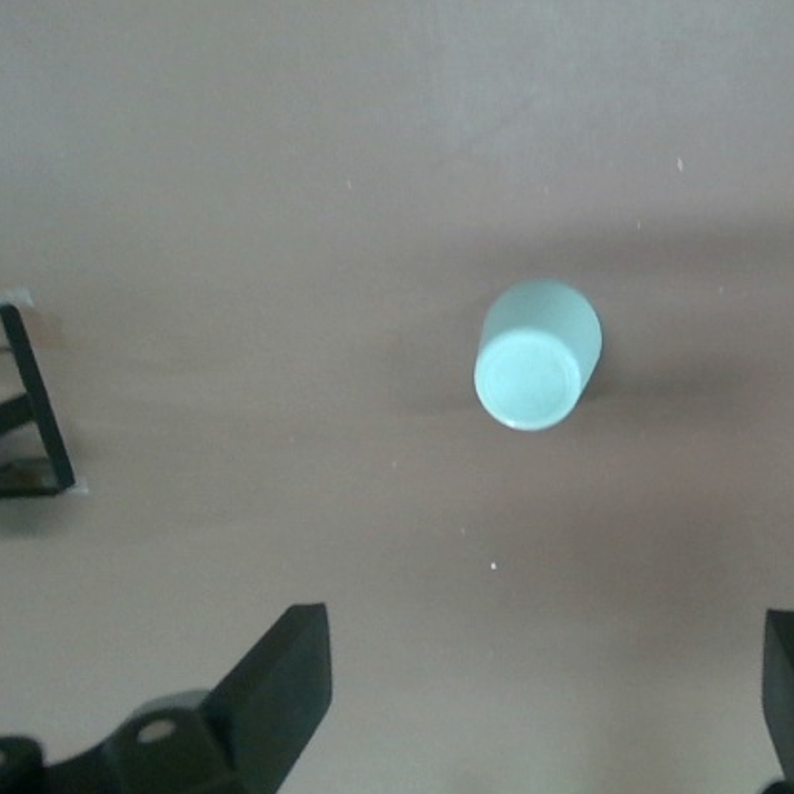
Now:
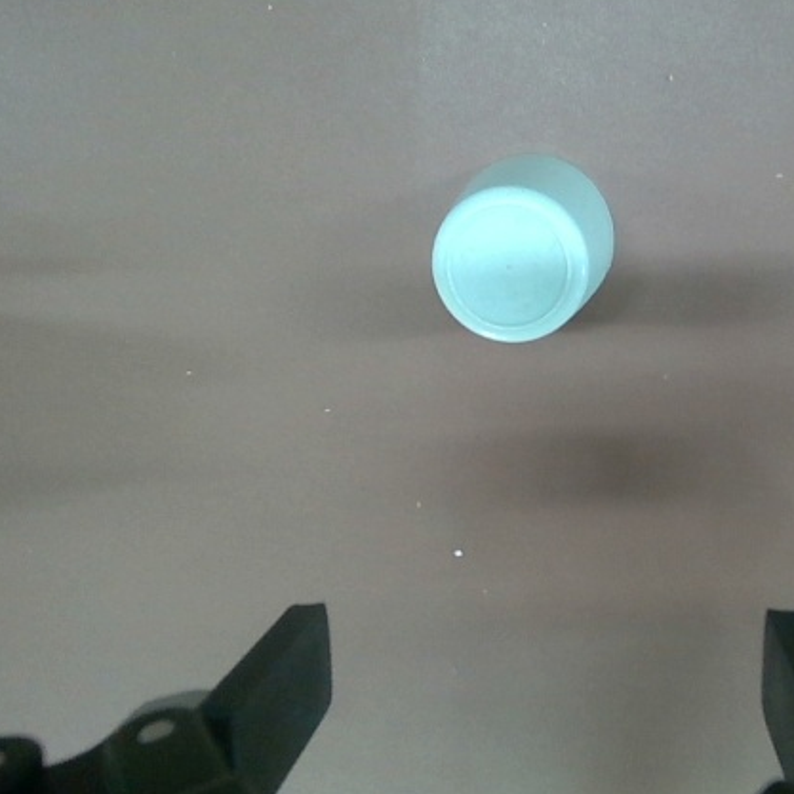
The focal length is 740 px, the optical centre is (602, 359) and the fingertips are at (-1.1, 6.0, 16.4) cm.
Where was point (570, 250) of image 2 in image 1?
[567, 369]
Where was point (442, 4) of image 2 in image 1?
[472, 179]
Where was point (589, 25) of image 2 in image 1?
[578, 190]
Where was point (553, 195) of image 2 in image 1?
[554, 328]
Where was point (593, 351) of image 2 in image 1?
[591, 427]
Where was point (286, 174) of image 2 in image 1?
[358, 296]
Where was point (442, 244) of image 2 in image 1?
[480, 367]
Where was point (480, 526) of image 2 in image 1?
[505, 551]
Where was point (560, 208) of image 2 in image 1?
[559, 341]
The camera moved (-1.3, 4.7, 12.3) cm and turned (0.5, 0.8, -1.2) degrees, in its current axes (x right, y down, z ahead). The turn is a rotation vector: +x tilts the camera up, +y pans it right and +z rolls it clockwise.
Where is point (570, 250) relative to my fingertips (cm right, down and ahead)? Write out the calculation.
Match in image 1: (567, 369)
Lens distortion: small
Corrected for the turn = (567, 369) rotated by (-0.5, -0.8, 1.2) degrees = (556, 375)
Shift in y = 375 - 250 = 125 px
Pixels from centre = 375 - 359 = 16 px
Depth = (focal length × move down - pixels from centre × move ahead) / shift = (740 × 4.7 - 16 × 12.3) / 125 = (3478 - 196.8) / 125 = 3281.2 / 125 = 26.2 cm
Right of the camera = (x - centre x) × depth / focal length = (570 - 602) × 26.2 / 740 = -1.1 cm
Down from the camera = (y - centre y) × depth / focal length = (250 - 359) × 26.2 / 740 = -3.9 cm
From the fingertips = (right, down, depth) - fingertips = (-1.1, -3.9, 26.2) - (-1.1, 6.0, 16.4) = (0.0, -9.9, 9.8) cm
Would closing now pinch that exact spot? no
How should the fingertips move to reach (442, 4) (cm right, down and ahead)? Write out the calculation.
Match in image 1: (472, 179)
Lens distortion: small
Corrected for the turn = (472, 179) rotated by (-0.5, -0.8, 1.2) degrees = (465, 183)
Shift in y = 183 - 4 = 179 px
Pixels from centre = 183 - 359 = -176 px
Depth = (focal length × move down - pixels from centre × move ahead) / shift = (740 × 4.7 - (-176) × 12.3) / 179 = (3478 - (-2164.8)) / 179 = 5642.8 / 179 = 31.5 cm
Right of the camera = (x - centre x) × depth / focal length = (442 - 602) × 31.5 / 740 = -6.8 cm
Down from the camera = (y - centre y) × depth / focal length = (4 - 359) × 31.5 / 740 = -15.1 cm
From the fingertips = (right, down, depth) - fingertips = (-6.8, -15.1, 31.5) - (-1.1, 6.0, 16.4) = (-5.7, -21.1, 15.1) cm
Would closing now pinch that exact spot? no
